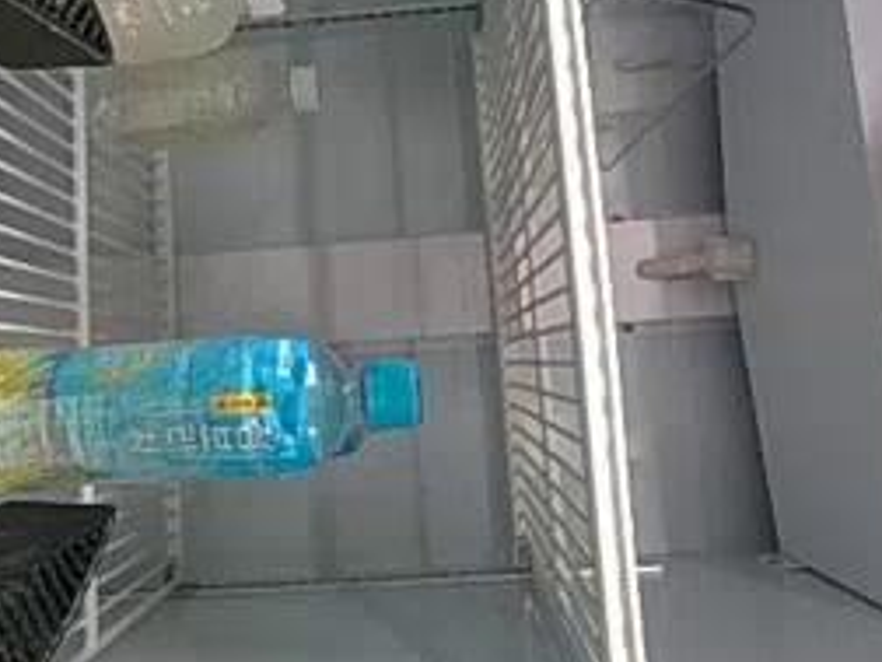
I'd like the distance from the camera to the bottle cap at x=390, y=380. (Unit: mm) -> 335 mm
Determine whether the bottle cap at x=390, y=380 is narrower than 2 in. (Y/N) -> Y
